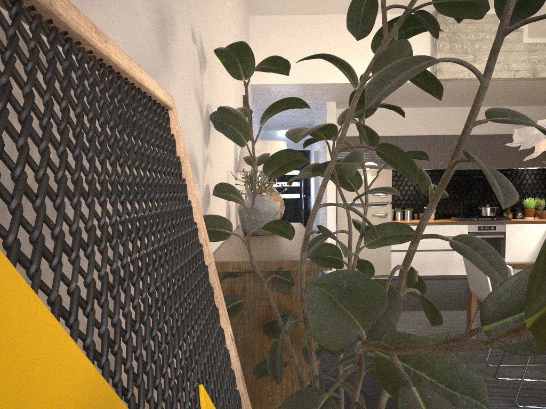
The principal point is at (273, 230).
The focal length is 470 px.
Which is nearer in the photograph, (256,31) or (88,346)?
(88,346)

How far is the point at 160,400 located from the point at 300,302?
2.65ft

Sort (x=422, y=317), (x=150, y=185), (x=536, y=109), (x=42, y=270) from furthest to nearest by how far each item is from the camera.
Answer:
(x=536, y=109), (x=422, y=317), (x=150, y=185), (x=42, y=270)

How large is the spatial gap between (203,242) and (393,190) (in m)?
0.72

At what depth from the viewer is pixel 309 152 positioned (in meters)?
10.6

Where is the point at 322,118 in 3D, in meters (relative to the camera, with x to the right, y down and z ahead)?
(0.81, -1.84, 7.76)

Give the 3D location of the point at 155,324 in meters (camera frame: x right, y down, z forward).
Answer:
(-0.12, 0.10, 0.49)

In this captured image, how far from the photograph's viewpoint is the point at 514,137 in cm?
374

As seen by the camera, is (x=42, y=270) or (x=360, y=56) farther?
(x=360, y=56)

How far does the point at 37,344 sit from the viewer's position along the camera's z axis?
0.85 feet

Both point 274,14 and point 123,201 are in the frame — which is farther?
point 274,14

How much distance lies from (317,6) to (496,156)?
12.6ft

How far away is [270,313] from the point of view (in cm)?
176

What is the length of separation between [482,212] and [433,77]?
22.7 ft

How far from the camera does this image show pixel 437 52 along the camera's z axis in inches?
222

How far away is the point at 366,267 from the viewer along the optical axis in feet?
5.13

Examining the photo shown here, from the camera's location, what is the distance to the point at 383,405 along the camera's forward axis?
104 cm

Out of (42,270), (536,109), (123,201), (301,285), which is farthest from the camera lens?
(536,109)

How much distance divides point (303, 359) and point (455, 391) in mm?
1149

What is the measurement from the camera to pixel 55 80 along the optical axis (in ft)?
1.24

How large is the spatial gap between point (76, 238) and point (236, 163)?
9.90ft

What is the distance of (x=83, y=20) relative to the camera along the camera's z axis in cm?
45

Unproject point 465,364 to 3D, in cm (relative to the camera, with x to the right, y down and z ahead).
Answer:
(27, 19, 66)
